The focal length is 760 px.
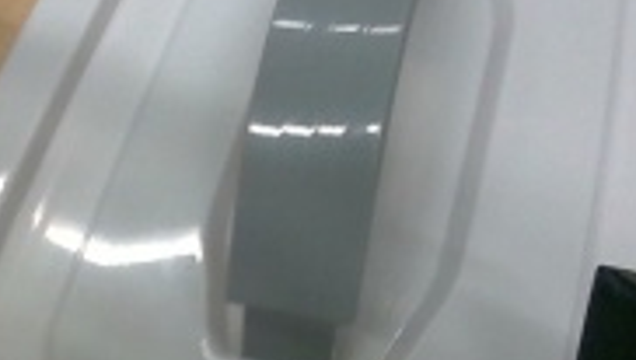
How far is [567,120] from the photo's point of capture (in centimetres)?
19.0

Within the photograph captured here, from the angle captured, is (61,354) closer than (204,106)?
Yes

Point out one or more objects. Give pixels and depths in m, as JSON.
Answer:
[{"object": "white lid", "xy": [581, 131], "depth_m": 0.189}]

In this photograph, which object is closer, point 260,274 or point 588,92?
point 260,274

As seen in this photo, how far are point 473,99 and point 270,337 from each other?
79 millimetres

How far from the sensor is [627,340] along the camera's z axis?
0.093m

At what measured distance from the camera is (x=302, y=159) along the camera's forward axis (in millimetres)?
133

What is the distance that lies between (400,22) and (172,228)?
0.067 meters

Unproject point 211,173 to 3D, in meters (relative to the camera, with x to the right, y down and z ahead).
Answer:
(-0.025, -0.002, 0.176)

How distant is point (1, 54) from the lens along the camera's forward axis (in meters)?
0.189

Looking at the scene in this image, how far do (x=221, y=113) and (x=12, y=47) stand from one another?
0.058m

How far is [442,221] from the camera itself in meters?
0.174

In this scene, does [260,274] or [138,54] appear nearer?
[260,274]

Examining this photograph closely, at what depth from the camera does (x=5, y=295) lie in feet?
0.516

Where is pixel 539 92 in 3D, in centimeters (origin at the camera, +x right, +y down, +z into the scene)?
(5.1, -2.0, 19.4)

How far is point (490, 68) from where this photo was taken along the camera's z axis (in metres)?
0.196

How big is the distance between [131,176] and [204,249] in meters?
0.026

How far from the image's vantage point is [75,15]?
191 millimetres
